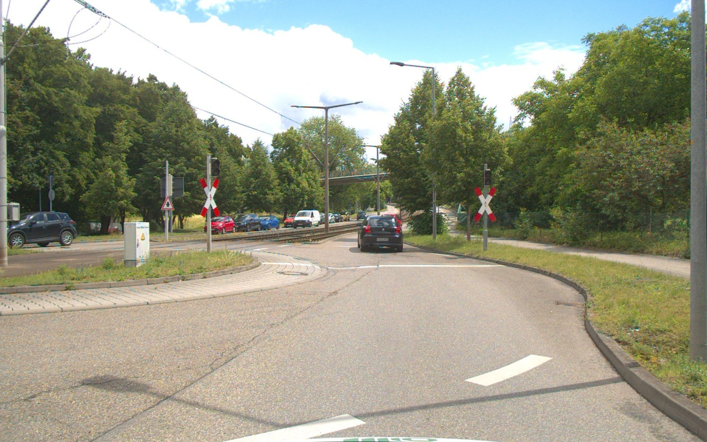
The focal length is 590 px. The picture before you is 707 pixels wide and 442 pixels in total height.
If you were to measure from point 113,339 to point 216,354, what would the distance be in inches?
62.5

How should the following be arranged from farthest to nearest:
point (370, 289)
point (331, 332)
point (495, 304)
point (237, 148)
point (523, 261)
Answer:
point (237, 148) > point (523, 261) > point (370, 289) > point (495, 304) > point (331, 332)

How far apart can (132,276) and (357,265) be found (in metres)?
7.80

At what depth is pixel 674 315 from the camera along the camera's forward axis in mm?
7916

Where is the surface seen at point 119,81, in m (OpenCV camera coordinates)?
(-20.79, -11.18, 51.57)

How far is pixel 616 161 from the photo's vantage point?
22028mm

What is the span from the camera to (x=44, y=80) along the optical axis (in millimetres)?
43885

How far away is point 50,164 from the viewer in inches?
1651

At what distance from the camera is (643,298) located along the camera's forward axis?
983 cm

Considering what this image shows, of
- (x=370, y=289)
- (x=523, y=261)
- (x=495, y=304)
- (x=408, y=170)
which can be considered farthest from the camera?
(x=408, y=170)

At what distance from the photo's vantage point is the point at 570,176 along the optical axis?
93.6 feet

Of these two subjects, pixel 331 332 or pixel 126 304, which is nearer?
pixel 331 332

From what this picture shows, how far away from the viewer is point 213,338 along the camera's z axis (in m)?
7.27

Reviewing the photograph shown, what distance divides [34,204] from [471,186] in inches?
1724

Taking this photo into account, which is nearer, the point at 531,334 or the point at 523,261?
the point at 531,334

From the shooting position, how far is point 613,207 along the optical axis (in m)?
20.9

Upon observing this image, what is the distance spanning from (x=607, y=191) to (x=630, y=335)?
53.5 feet

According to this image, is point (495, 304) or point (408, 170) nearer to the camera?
point (495, 304)

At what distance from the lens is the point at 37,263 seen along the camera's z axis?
1745 cm

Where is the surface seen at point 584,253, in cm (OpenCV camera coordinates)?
(745, 114, 1970)

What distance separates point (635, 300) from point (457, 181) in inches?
701

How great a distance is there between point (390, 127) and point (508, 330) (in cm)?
2858

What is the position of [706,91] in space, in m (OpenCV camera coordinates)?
(3.67, -1.27, 6.29)
